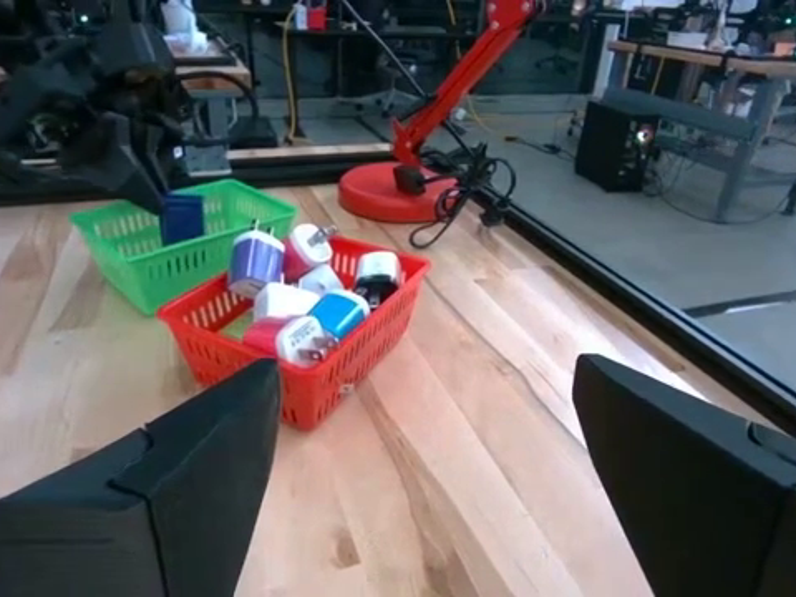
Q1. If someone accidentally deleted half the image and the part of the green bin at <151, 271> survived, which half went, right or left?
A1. Right.

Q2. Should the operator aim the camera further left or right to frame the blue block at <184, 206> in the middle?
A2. Left.

